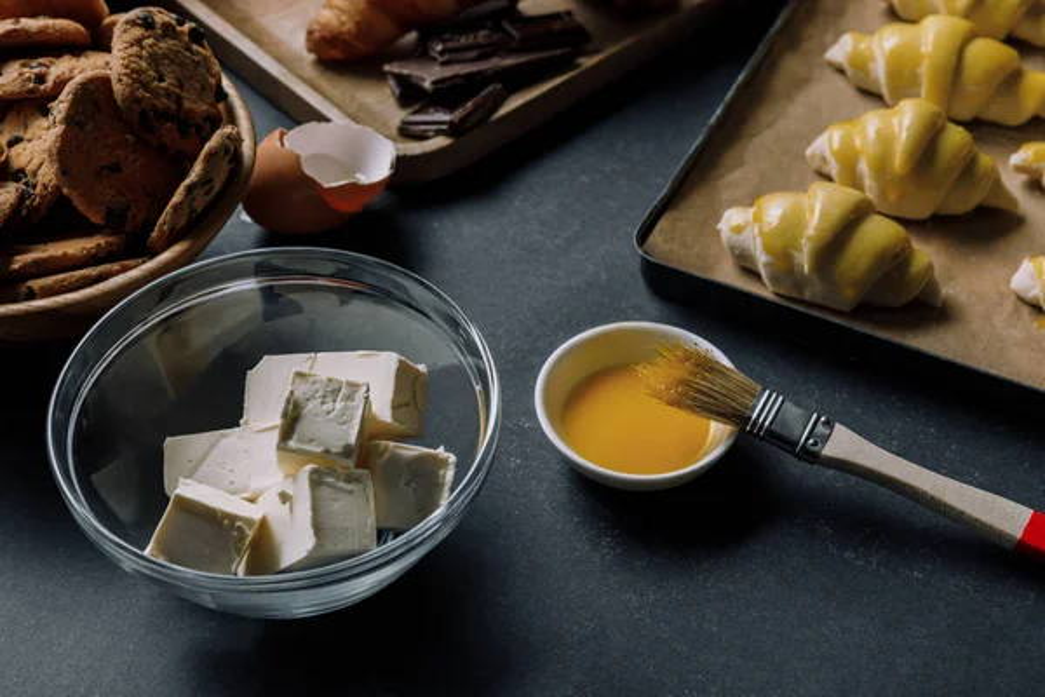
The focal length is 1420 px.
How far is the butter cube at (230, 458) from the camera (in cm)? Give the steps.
Opposite edges: (163, 476), (283, 474)
True size ≈ 4.8 cm
Size in pixels = √((283 - 163)² + (476 - 474)²) = 120 px
Depth = focal length · true size / size in pixels = 1420 · 4.8 / 120 = 56.8 cm
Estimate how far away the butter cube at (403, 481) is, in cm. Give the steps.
Opposite edges: (364, 466), (456, 466)
True size ≈ 3.6 cm
Size in pixels = 456 - 364 = 92 px
Depth = focal length · true size / size in pixels = 1420 · 3.6 / 92 = 55.6 cm
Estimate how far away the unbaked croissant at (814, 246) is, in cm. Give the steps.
Opposite edges: (717, 225), (939, 302)
True size ≈ 11.3 cm
Size in pixels = √((939 - 717)² + (302 - 225)²) = 235 px
Depth = focal length · true size / size in pixels = 1420 · 11.3 / 235 = 68.3 cm
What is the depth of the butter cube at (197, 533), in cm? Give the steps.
Opposite edges: (160, 517), (246, 557)
True size ≈ 3.6 cm
Size in pixels = √((246 - 160)² + (557 - 517)²) = 95 px
Depth = focal length · true size / size in pixels = 1420 · 3.6 / 95 = 53.8 cm
